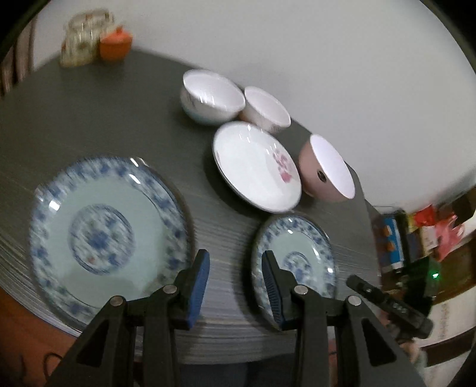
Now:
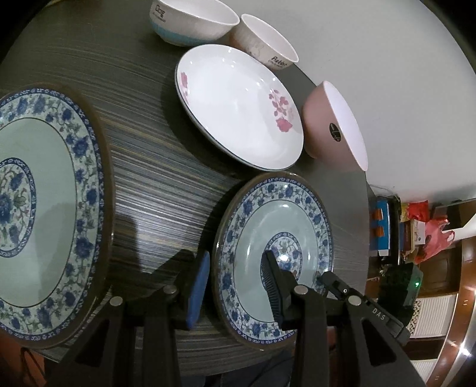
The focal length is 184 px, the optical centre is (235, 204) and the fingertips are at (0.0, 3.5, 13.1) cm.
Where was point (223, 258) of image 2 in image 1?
[259, 269]
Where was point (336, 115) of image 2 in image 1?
[321, 163]
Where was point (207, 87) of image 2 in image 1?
[232, 158]
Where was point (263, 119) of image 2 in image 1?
[270, 174]
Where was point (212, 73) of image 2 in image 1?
[233, 146]
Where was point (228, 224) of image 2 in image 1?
[258, 248]
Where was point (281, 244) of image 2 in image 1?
[294, 260]
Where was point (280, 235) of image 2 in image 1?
[292, 254]
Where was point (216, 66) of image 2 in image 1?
[236, 141]
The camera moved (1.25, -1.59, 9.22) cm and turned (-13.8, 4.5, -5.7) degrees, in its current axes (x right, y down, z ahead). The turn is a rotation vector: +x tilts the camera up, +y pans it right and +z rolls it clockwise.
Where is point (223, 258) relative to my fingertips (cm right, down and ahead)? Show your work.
In image 1: (259, 269)
Lens distortion: too large to triangulate
Depth ≈ 13.4 cm
Right of the camera = (x − centre x) × depth ÷ focal length = (223 − 235) × 13.4 ÷ 184 = -0.9 cm
Down from the camera = (y − centre y) × depth ÷ focal length = (258 − 204) × 13.4 ÷ 184 = 3.9 cm
From the fingertips = (right, down, depth) − fingertips = (-0.9, 3.9, 13.4) − (0.0, 3.5, 13.1) = (-0.9, 0.4, 0.3) cm
Would closing now pinch that exact spot? yes
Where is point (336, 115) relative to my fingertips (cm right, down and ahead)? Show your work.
In image 1: (321, 163)
Lens distortion: too large to triangulate
Depth ≈ 18.2 cm
Right of the camera ≈ 12.5 cm
Down from the camera ≈ -11.0 cm
From the fingertips = (right, down, depth) − fingertips = (12.5, -11.0, 18.2) − (0.0, 3.5, 13.1) = (12.5, -14.5, 5.1) cm
Would closing now pinch that exact spot? no
